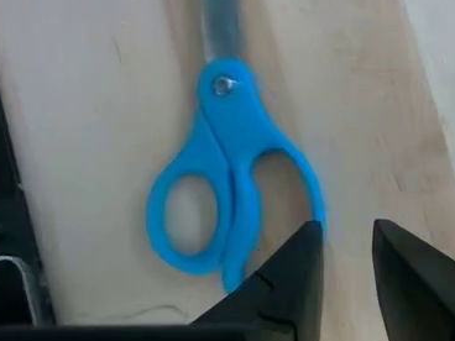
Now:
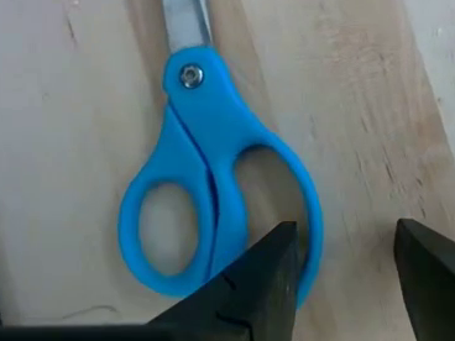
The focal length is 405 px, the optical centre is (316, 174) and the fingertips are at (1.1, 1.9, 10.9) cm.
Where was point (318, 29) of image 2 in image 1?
[338, 54]
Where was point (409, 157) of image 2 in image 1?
[415, 168]
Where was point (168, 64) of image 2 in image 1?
[202, 74]
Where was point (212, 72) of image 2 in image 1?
[240, 82]
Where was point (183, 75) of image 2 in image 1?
[215, 84]
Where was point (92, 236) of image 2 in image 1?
[123, 221]
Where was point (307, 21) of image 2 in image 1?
[328, 47]
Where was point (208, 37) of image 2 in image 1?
[239, 51]
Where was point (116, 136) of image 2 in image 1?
[150, 135]
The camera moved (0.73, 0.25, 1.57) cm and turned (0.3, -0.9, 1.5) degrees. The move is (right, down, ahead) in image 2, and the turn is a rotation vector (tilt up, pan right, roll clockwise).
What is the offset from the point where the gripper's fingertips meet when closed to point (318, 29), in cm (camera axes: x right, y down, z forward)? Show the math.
In image 1: (338, 54)
Lens distortion: small
Corrected for the turn = (338, 54) rotated by (-0.3, 0.9, -1.5) degrees = (341, 56)
Disparity in y = 56 - 29 = 27 px
Pixels from centre = 56 - 174 = -118 px
Depth = (focal length * move down - pixels from centre * move ahead) / disparity = (405 * 0.25 - (-118) * 1.57) / 27 = (101.25 - (-185.26)) / 27 = 286.51 / 27 = 10.6 cm
Right of the camera = (x - centre x) * depth / focal length = (318 - 316) * 10.6 / 405 = 0.1 cm
Down from the camera = (y - centre y) * depth / focal length = (29 - 174) * 10.6 / 405 = -3.8 cm
From the fingertips = (right, down, depth) - fingertips = (0.1, -3.8, 10.6) - (1.1, 1.9, 10.9) = (-1.0, -5.7, -0.3) cm
Between the fingers? no
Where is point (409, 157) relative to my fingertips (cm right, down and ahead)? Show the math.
In image 1: (415, 168)
Lens distortion: small
Corrected for the turn = (415, 168) rotated by (-0.3, 0.9, -1.5) degrees = (422, 167)
Disparity in x = 422 - 409 = 13 px
Pixels from centre = 422 - 316 = 106 px
Depth = (focal length * move right - pixels from centre * move ahead) / disparity = (405 * 0.73 - 106 * 1.57) / 13 = (295.65 - 166.42) / 13 = 129.23 / 13 = 9.9 cm
Right of the camera = (x - centre x) * depth / focal length = (409 - 316) * 9.9 / 405 = 2.3 cm
Down from the camera = (y - centre y) * depth / focal length = (157 - 174) * 9.9 / 405 = -0.4 cm
From the fingertips = (right, down, depth) - fingertips = (2.3, -0.4, 9.9) - (1.1, 1.9, 10.9) = (1.2, -2.3, -1.0) cm
Between the fingers? no
